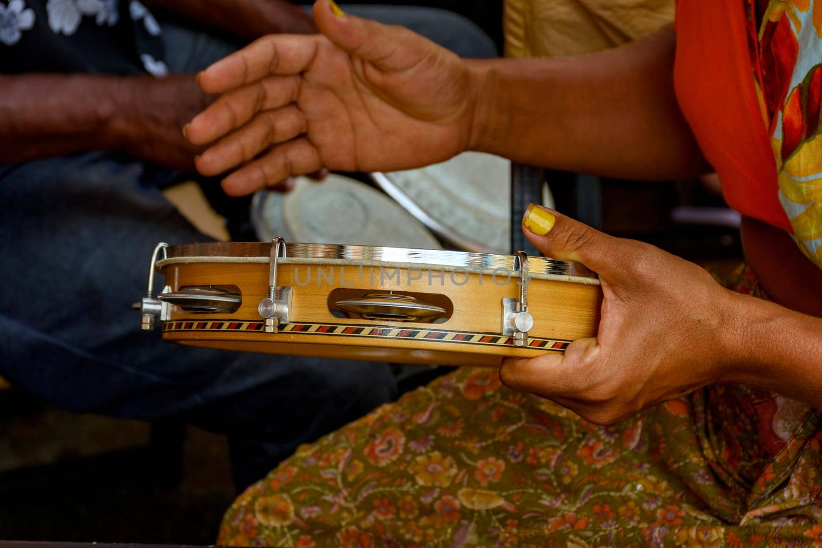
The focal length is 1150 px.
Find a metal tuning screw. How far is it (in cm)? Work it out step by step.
Pixel: (275, 293)
Endpoints: (274, 332), (278, 237)
Apparent span = √((278 − 274)² + (332 − 237)²) = 95 px
Real span ≈ 5.2 cm
Depth = focal length × real span / apparent span = 1150 × 5.2 / 95 = 62.9 cm
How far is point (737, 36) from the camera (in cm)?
72.1
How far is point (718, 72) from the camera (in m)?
0.74
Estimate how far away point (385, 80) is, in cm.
87.5
